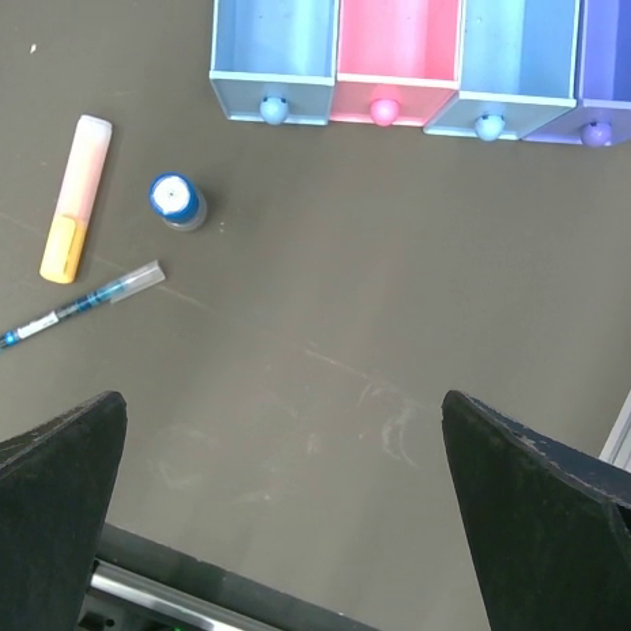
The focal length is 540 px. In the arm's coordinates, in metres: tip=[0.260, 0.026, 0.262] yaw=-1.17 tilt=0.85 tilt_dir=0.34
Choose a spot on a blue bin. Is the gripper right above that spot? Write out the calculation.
Blue bin: pixel (274, 46)
Spot straight below the gripper: (263, 348)
Gap right in the image ~ 0.005 m
Gap up in the image ~ 0.214 m
Image right, in the arm's axes = (cos(yaw), sin(yaw)) = (cos(-1.17), sin(-1.17)) = (0.390, -0.921)
Image up, in the arm's axes = (-sin(yaw), cos(yaw)) = (0.921, 0.390)
Move = gap right * image right + gap up * image up = 0.005 * (0.390, -0.921) + 0.214 * (0.921, 0.390) = (0.199, 0.079) m
Goal = tip + move = (0.260, 0.026) + (0.199, 0.079) = (0.459, 0.105) m
Distance to move = sqrt(0.199**2 + 0.079**2) = 0.214 m
Lined up (within 0.02 m)? 0.214 >= 0.02, so no
